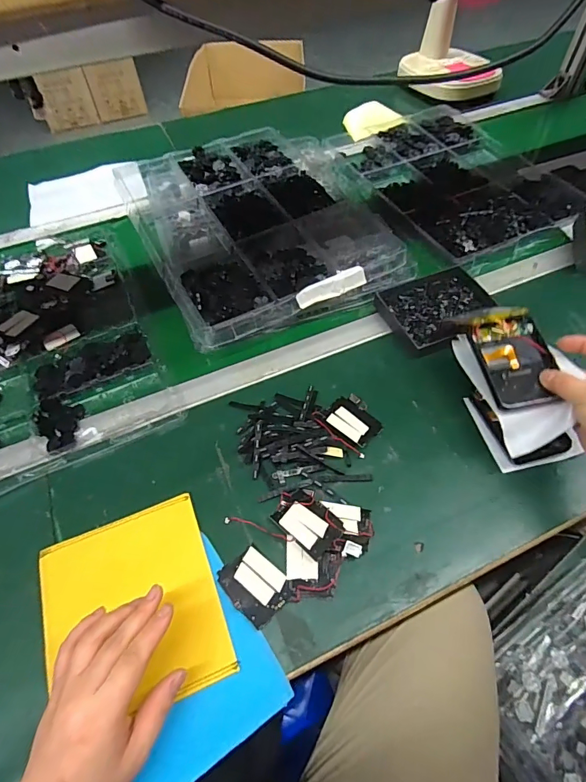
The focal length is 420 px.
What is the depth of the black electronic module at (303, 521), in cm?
42.5
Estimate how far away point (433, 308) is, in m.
0.571
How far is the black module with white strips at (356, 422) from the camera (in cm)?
49.0
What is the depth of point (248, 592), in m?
0.393
